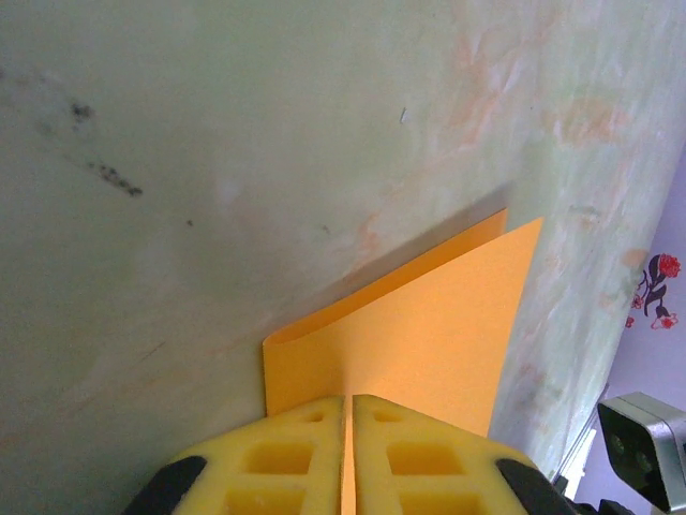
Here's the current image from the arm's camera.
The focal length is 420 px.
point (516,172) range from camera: 13.5 cm
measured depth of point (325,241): 7.8 cm
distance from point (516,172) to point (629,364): 62.0 cm
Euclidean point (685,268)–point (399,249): 61.5 cm
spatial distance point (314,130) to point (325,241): 2.0 cm
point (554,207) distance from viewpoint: 17.7 cm
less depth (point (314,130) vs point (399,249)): point (314,130)
